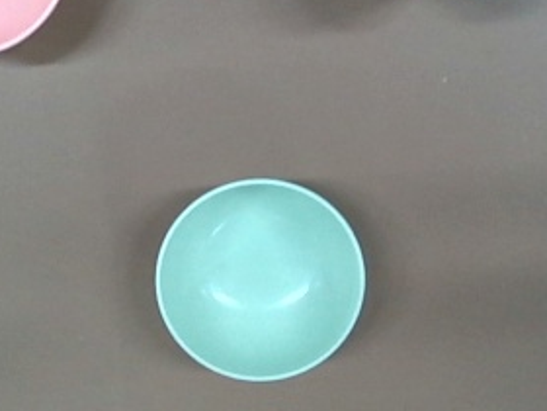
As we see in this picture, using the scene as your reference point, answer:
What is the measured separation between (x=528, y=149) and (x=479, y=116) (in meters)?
0.043

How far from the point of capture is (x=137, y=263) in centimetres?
54.3

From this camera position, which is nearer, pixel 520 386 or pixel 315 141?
pixel 315 141

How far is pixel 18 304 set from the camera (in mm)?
547

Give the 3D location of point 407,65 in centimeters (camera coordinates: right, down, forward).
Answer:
(9.2, -9.7, 51.7)

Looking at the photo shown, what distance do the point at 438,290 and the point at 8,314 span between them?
31.0 centimetres

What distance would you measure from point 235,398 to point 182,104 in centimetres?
21.9

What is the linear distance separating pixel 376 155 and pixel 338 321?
0.386 feet

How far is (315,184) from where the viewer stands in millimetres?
534

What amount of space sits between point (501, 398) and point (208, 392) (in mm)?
217

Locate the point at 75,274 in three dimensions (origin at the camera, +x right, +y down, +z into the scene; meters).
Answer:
(-0.142, 0.049, 0.544)

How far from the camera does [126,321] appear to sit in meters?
0.552

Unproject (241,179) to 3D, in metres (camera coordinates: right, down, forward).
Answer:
(-0.023, -0.019, 0.532)

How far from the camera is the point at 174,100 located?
1.706 feet

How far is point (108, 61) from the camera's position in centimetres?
51.3

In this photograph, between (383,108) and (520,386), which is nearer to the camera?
(383,108)

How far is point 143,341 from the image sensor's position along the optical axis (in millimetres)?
555

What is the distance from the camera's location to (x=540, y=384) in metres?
0.567

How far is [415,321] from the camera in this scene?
0.556m

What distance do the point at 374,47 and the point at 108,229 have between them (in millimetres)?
225

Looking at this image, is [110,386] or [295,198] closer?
[295,198]
